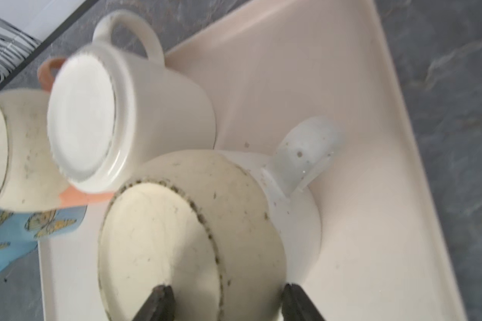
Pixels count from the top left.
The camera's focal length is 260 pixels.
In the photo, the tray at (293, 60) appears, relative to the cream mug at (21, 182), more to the right.
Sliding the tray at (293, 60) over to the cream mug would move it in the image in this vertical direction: down.
